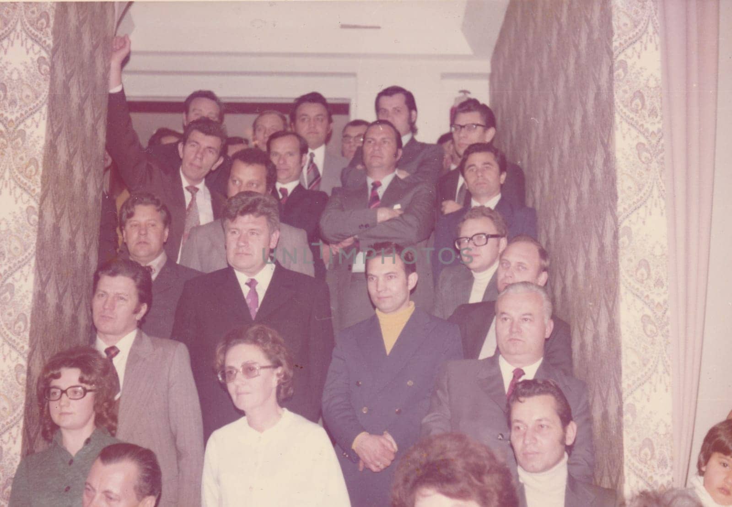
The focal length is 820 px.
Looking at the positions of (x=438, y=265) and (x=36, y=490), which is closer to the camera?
(x=36, y=490)

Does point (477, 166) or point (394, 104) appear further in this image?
point (394, 104)

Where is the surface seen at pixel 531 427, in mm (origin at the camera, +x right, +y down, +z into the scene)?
(553, 580, 2754)

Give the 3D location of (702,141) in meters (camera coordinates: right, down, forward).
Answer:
(1.36, -0.45, 3.34)

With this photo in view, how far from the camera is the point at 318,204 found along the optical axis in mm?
4766

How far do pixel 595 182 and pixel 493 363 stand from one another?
0.96 m

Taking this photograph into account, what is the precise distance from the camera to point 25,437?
3.30m

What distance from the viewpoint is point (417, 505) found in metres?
1.94

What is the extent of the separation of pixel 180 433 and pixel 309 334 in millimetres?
706

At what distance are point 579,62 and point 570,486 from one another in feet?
6.84

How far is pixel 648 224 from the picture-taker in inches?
129

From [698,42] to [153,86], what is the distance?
17.2 ft

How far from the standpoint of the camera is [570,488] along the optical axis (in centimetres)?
281

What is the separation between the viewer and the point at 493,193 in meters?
4.55

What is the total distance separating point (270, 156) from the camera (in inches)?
193

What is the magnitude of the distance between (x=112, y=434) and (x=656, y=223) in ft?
7.48

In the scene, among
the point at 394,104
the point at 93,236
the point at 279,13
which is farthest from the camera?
the point at 279,13

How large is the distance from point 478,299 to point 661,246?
40.6 inches

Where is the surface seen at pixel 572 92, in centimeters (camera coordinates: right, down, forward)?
(102, -80, 408)

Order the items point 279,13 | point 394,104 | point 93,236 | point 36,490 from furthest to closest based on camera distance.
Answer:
1. point 279,13
2. point 394,104
3. point 93,236
4. point 36,490

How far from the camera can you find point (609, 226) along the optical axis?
11.2 feet

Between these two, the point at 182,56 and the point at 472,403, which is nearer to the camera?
the point at 472,403

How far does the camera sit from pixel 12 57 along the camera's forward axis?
3.45 m
